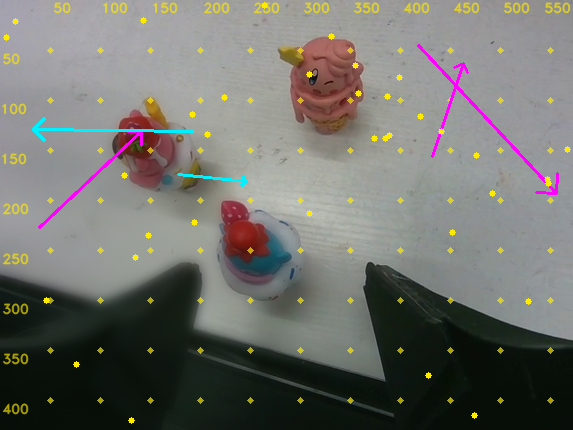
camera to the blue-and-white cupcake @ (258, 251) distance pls 5.7 inches
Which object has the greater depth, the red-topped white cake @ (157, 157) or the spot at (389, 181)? the spot at (389, 181)
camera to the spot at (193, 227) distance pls 8.9 inches
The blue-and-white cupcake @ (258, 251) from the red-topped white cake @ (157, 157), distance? 2.8 inches
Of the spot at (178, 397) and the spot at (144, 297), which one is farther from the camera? the spot at (178, 397)
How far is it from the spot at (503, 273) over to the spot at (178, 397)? 7.7 inches
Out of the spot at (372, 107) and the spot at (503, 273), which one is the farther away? the spot at (372, 107)
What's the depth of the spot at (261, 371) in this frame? 7.8 inches
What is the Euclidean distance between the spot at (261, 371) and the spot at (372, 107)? 6.9 inches
